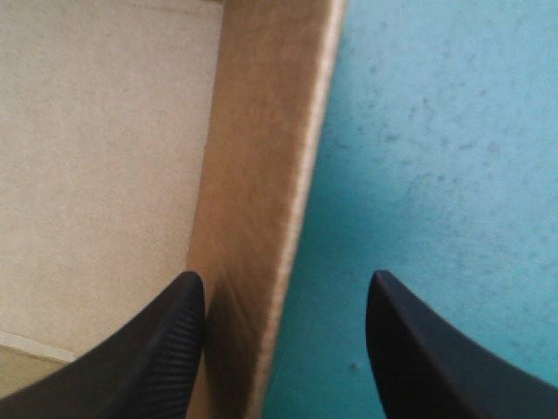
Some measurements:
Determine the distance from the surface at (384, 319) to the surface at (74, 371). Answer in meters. about 0.067m
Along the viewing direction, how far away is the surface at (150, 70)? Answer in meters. about 0.186m
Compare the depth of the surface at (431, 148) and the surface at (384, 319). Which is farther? the surface at (431, 148)
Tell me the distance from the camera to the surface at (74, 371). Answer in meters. about 0.073m
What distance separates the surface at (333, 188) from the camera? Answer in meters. about 0.183m
